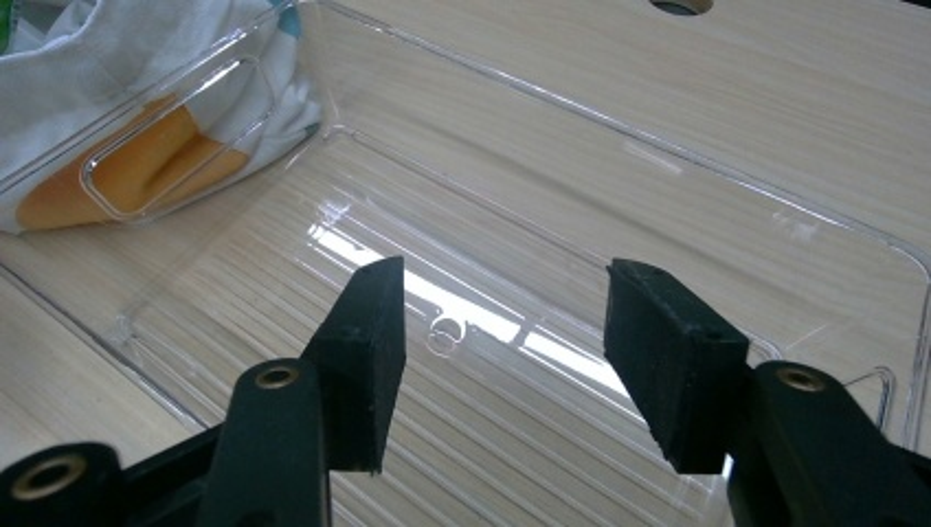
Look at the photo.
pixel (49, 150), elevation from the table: 6.6 cm
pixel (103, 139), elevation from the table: 6.4 cm
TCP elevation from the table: 9.6 cm
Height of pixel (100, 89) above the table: 8.4 cm
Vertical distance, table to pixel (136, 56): 8.6 cm
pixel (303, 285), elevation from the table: 0.0 cm
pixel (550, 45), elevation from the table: 0.0 cm
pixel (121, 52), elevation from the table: 9.0 cm
